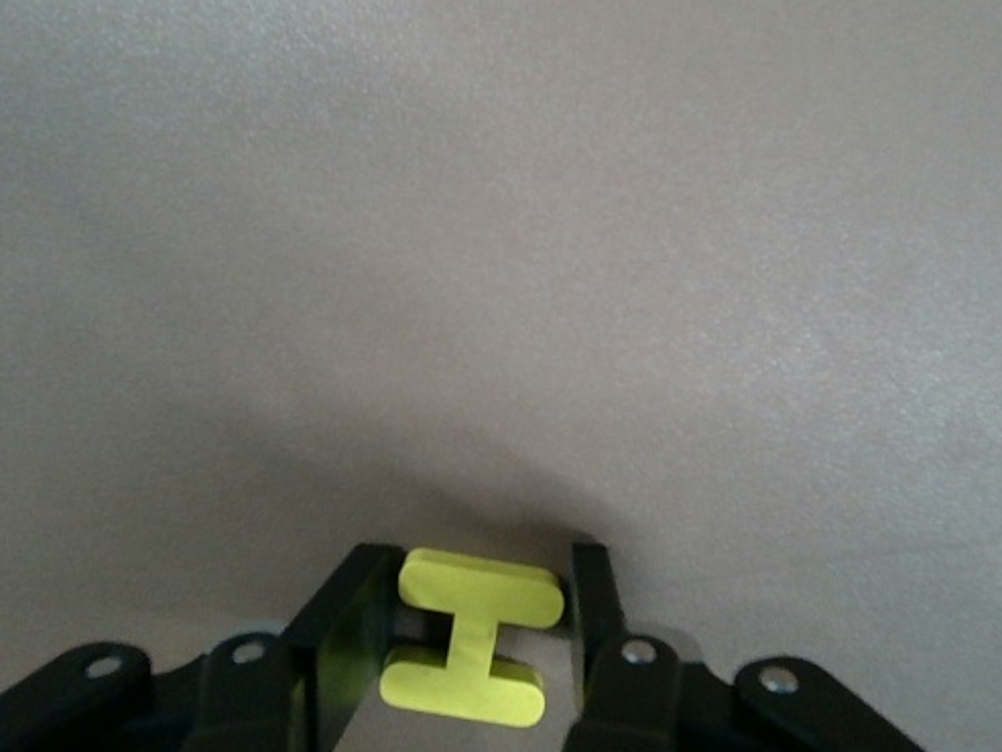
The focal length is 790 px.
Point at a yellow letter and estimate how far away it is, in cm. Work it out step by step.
Location: (462, 641)
Endpoints: (458, 715), (487, 559)
Span in pixels = sqrt((487 - 458)**2 + (715 - 559)**2) = 159 px
Actual span ~ 2.8 cm
Depth = focal length * actual span / span in pixels = 790 * 2.8 / 159 = 13.9 cm
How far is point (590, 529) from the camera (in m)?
0.153
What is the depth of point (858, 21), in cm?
14.4
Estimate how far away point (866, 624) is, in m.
0.156
